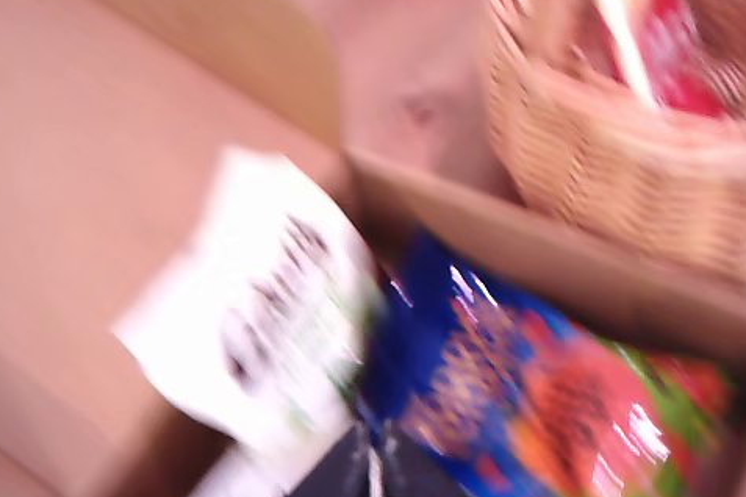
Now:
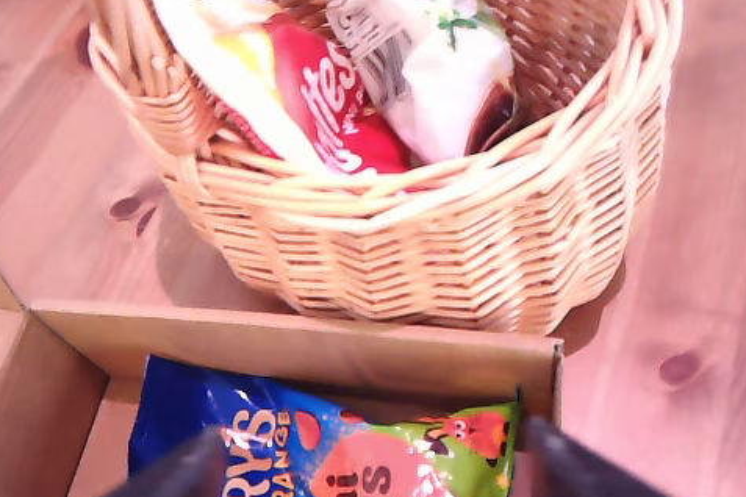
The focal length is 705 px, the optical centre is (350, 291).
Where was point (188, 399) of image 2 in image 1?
[437, 269]
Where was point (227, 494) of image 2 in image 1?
[446, 349]
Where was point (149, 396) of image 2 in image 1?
[408, 253]
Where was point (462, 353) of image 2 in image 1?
[708, 301]
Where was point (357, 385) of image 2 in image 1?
[586, 305]
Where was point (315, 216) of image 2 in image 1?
[634, 136]
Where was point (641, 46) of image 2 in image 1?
out of view
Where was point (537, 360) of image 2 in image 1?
out of view
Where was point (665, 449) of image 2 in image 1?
out of view
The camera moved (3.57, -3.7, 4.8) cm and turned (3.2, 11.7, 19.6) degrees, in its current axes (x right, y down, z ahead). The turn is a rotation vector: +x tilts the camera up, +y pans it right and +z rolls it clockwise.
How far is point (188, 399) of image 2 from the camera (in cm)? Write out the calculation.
Same point in image 1: (437, 269)
Lens distortion: small
With the camera's turn undone = (437, 269) rotated by (-3.2, -11.7, -19.6) degrees = (290, 304)
Disparity in x = 290 - 188 = 102 px
Pixels from centre = 290 - 350 = -60 px
Depth = (focal length * move right - pixels from centre * move ahead) / disparity = (705 * 3.57 - (-60) * 4.8) / 102 = (2516.85 - (-288)) / 102 = 2804.85 / 102 = 27.5 cm
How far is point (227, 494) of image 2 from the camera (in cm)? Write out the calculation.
Same point in image 1: (446, 349)
Lens distortion: small
With the camera's turn undone = (446, 349) rotated by (-3.2, -11.7, -19.6) degrees = (325, 376)
Disparity in y = 376 - 494 = -118 px
Pixels from centre = 376 - 291 = 85 px
Depth = (focal length * move down - pixels from centre * move ahead) / disparity = (705 * (-3.7) - 85 * 4.8) / (-118) = (-2608.5 - 408) / (-118) = -3016.5 / (-118) = 25.6 cm
